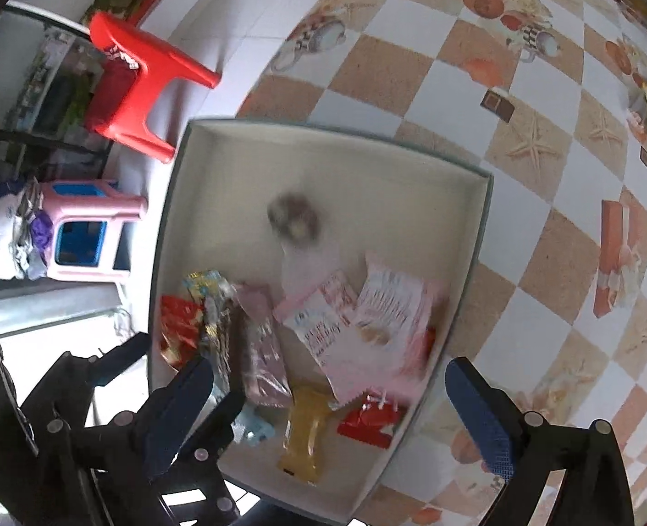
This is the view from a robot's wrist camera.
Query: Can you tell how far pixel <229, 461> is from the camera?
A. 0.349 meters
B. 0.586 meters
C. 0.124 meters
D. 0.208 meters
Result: D
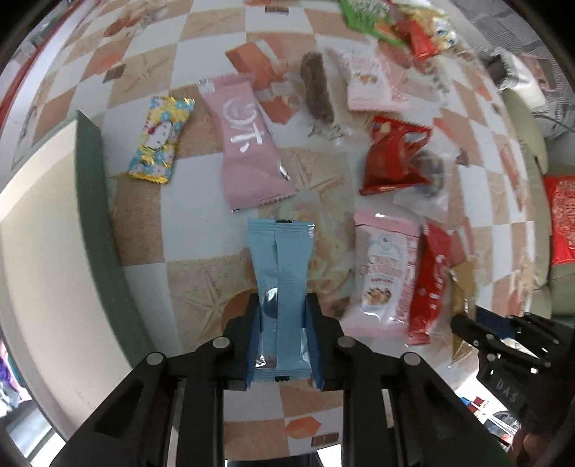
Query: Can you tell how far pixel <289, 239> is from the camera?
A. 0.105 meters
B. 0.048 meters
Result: A
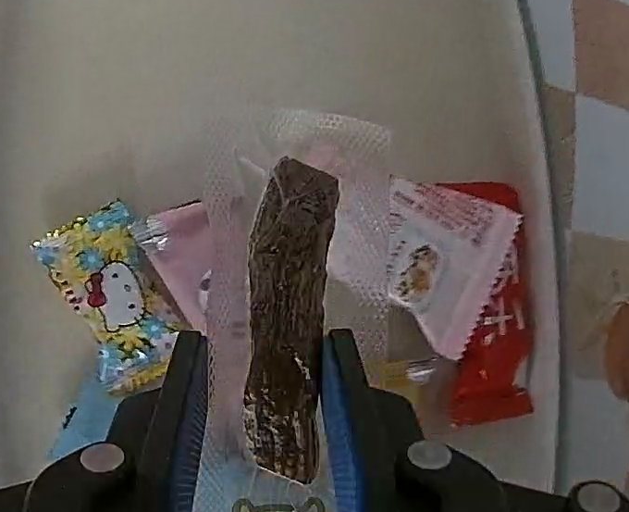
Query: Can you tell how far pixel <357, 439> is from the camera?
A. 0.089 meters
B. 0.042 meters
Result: A
